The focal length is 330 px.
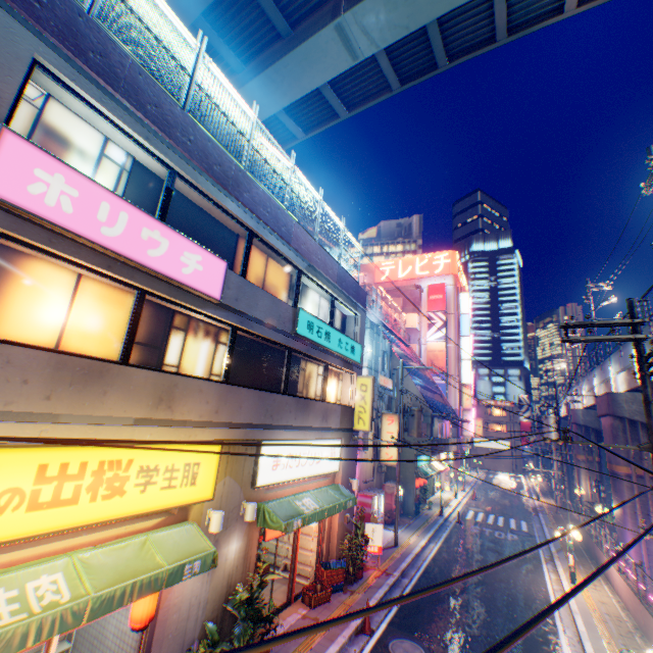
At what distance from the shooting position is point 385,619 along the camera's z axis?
1105 cm

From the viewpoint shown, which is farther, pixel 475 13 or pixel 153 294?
pixel 475 13

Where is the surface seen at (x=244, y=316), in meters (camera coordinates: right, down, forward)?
(-2.32, -0.27, 9.23)

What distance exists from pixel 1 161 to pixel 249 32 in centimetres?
1724

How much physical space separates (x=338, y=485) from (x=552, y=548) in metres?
15.5

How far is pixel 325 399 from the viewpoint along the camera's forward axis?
47.1ft

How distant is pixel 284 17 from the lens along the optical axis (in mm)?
15922

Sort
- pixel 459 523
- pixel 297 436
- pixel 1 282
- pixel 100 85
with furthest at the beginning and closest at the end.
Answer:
pixel 459 523 > pixel 297 436 > pixel 100 85 > pixel 1 282

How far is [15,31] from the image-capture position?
5086 mm

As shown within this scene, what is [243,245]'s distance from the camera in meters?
10.2

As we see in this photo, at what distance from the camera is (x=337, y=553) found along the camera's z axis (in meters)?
13.3

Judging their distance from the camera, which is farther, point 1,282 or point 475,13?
point 475,13

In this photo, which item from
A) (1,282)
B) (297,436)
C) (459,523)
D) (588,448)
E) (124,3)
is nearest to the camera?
(1,282)

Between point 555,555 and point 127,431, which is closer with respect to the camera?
point 127,431

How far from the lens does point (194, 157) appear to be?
7941 millimetres

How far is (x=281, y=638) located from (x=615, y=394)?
982 inches

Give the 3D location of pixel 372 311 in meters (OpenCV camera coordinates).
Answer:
(4.69, -1.49, 32.97)

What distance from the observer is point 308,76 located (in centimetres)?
1691

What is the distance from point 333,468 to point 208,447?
23.0ft

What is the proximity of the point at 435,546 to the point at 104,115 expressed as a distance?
22.9 m

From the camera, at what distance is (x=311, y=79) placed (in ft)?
55.9

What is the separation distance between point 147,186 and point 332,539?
14005mm

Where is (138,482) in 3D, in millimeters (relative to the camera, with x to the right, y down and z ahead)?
(-3757, 3105, 6516)
